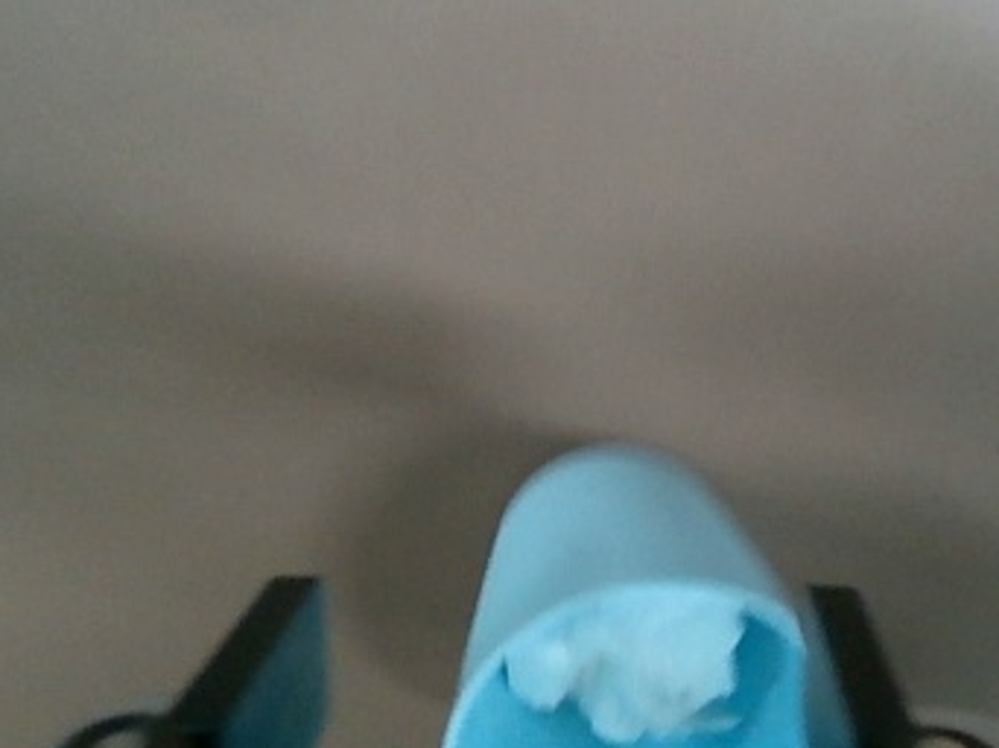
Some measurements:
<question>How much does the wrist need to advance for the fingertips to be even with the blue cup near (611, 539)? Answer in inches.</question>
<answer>2.1 inches.</answer>
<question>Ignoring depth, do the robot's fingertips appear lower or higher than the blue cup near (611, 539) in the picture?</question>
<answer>Lower.</answer>
